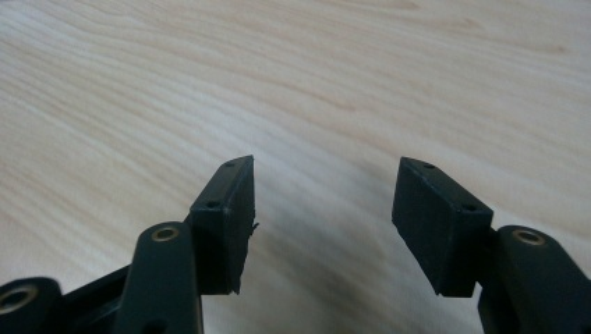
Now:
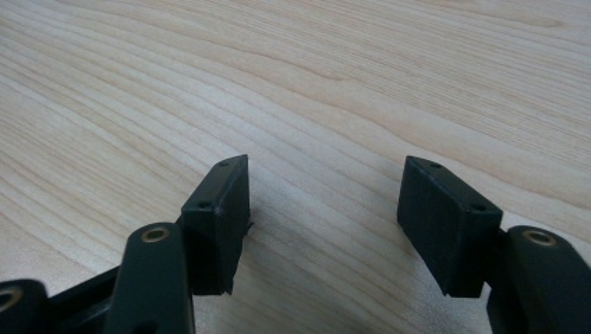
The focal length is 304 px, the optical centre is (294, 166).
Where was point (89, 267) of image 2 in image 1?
hidden
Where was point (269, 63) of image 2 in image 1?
[286, 92]
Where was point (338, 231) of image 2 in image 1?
[356, 260]
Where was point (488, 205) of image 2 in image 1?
on the gripper
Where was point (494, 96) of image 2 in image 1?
[499, 125]
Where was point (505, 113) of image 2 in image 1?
[510, 142]
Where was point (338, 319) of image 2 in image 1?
out of view
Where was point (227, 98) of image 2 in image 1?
[248, 128]
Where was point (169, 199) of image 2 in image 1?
hidden
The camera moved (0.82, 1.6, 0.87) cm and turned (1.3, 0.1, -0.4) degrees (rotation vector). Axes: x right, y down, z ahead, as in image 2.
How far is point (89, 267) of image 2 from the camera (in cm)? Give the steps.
Match in image 1: hidden, so can't triangulate
Depth by eye ≈ 10.0 cm
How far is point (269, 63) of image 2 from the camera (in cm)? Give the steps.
Match in image 1: (286, 92)
Lens distortion: small
Corrected for the turn = (286, 92) rotated by (-1.3, -0.1, 0.4) degrees = (286, 99)
Disparity in y = 99 - 63 = 36 px
Pixels from centre = 99 - 166 = -67 px
Depth = (focal length · move down - pixels from centre · move ahead) / disparity = (304 · 1.6 - (-67) · 0.87) / 36 = (486.4 - (-58.29)) / 36 = 544.69 / 36 = 15.1 cm
